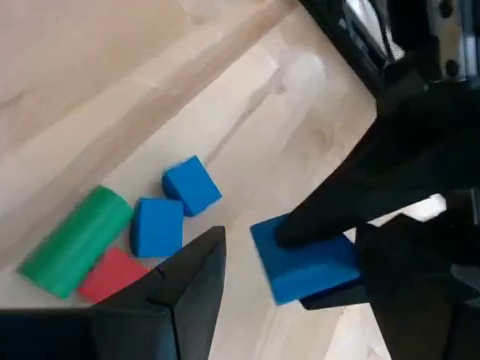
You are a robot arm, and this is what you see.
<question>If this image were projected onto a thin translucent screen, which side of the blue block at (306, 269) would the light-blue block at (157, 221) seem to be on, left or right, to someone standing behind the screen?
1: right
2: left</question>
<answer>1: right</answer>
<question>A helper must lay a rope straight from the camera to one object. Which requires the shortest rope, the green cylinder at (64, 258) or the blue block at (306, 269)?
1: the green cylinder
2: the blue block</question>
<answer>2: the blue block</answer>
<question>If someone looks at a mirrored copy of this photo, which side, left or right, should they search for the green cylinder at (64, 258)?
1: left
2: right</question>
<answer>2: right</answer>
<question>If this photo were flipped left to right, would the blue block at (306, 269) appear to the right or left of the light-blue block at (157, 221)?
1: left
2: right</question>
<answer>1: left</answer>
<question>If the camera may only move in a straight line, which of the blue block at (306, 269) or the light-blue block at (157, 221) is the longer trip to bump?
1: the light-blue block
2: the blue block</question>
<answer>1: the light-blue block</answer>
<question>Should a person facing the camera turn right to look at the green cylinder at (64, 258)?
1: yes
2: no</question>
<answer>1: yes</answer>
